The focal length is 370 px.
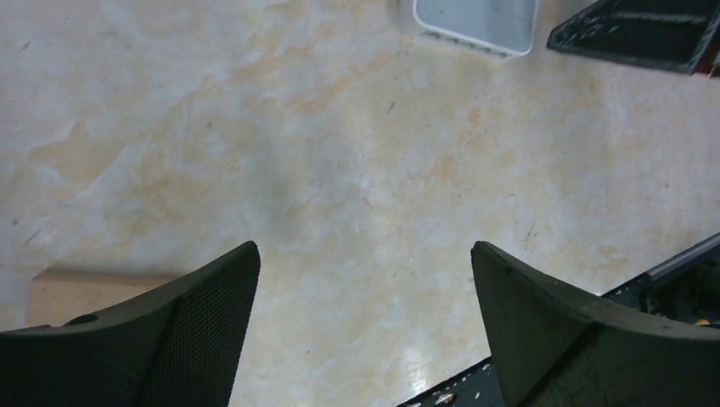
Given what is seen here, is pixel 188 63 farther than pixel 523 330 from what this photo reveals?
Yes

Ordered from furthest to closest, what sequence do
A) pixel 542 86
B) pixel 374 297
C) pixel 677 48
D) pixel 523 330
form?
pixel 542 86 → pixel 374 297 → pixel 677 48 → pixel 523 330

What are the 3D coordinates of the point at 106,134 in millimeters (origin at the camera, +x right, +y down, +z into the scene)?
(-142, -38, 199)

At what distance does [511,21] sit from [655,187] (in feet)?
0.853

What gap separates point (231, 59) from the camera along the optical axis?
0.218m

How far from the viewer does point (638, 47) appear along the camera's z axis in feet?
0.667

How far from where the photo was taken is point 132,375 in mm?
67

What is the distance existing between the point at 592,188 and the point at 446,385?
22.7 centimetres

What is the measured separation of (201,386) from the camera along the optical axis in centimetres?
9.6

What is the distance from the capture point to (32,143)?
0.616ft

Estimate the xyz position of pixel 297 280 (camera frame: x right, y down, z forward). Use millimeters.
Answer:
(-47, 52, 250)

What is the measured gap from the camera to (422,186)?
27.8 cm

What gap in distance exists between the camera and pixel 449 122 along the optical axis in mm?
280

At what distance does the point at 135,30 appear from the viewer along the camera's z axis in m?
0.198

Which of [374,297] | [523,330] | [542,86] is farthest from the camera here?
[542,86]

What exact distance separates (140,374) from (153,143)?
0.566 ft

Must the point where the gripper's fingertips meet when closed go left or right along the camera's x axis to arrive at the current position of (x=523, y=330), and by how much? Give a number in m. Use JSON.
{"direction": "right", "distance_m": 0.044}

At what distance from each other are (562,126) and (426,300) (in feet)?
0.640

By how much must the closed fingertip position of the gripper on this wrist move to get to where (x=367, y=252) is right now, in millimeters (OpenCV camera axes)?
(1, 16, 118)

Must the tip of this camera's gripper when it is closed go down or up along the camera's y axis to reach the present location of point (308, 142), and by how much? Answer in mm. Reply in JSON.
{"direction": "up", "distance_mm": 59}

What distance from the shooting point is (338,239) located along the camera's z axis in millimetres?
258

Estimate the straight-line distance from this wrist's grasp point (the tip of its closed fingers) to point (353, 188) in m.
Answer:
0.112

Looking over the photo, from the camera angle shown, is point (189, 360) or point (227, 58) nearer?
point (189, 360)

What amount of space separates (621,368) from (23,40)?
27.0 cm

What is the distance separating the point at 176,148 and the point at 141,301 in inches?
5.87

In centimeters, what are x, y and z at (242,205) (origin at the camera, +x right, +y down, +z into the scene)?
(-7.8, 0.1, 23.1)
